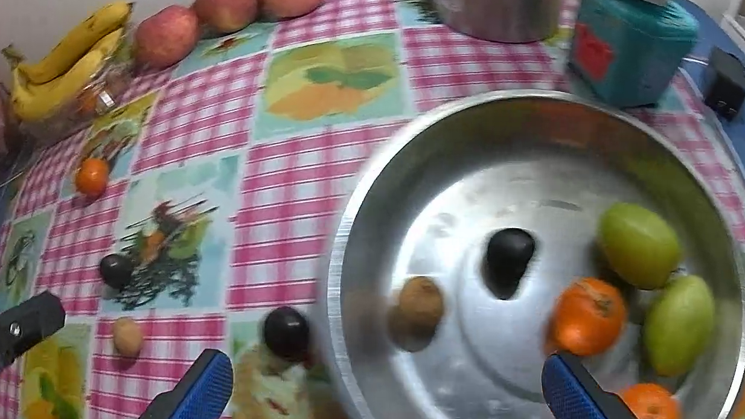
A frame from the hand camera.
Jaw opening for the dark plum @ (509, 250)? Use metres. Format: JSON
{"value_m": 0.023}
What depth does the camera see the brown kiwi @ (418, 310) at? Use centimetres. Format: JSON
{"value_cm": 16.6}
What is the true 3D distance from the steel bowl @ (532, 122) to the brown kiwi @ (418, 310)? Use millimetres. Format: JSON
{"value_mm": 134}
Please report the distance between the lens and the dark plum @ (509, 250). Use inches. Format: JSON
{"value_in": 6.7}
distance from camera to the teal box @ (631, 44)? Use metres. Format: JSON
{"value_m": 0.172}
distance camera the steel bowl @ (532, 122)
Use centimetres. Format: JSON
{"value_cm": 20.4}
